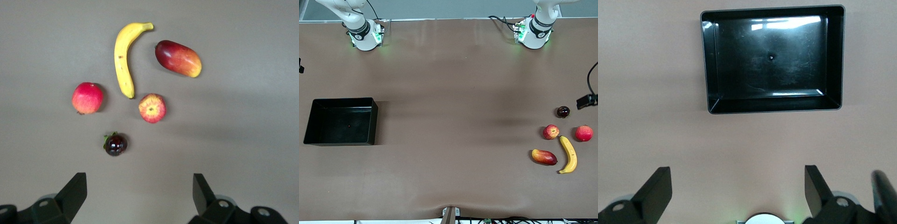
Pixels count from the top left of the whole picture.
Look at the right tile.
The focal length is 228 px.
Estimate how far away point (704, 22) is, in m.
0.532
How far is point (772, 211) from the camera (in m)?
0.713
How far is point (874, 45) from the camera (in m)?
0.599
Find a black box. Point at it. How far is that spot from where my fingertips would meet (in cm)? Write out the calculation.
Where the fingertips would meet: at (738, 169), depth ≈ 16.4 cm
Black box: at (708, 68), depth ≈ 57.3 cm
Forward = object depth - fingertip depth = 57.3 - 16.4 = 40.9 cm
Right of the fingertips ≈ -10.2 cm
Down from the fingertips ≈ -10.6 cm
Distance = √(forward² + right² + down²) = √(40.9² + (-10.2)² + (-10.6)²) = 43.5 cm
